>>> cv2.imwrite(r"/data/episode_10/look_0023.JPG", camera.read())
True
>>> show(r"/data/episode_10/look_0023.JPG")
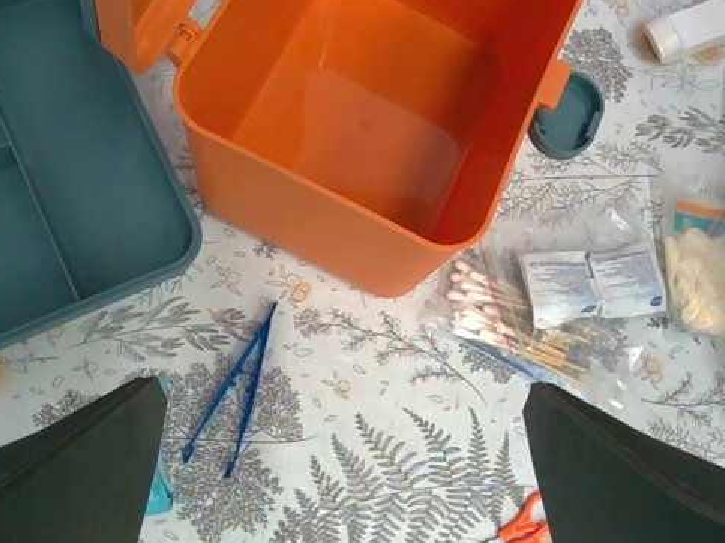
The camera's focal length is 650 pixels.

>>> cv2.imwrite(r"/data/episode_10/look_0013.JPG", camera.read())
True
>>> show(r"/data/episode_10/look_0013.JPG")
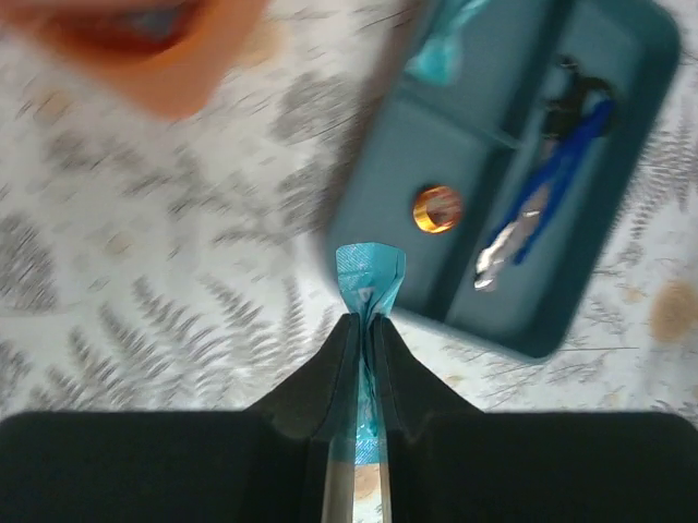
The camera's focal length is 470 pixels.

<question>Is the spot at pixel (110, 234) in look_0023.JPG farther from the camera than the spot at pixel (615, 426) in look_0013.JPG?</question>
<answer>Yes.</answer>
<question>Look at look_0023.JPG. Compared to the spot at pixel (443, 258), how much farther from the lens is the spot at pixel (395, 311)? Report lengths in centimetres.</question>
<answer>10.2 cm.</answer>
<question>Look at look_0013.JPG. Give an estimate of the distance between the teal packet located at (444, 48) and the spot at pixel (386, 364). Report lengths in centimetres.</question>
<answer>19.4 cm.</answer>
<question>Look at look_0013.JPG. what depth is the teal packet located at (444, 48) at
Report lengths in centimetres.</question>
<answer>23.7 cm.</answer>
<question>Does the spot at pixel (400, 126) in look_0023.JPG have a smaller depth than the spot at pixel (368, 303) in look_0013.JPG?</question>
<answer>No.</answer>
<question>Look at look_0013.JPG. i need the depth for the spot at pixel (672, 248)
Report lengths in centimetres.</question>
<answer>31.5 cm.</answer>
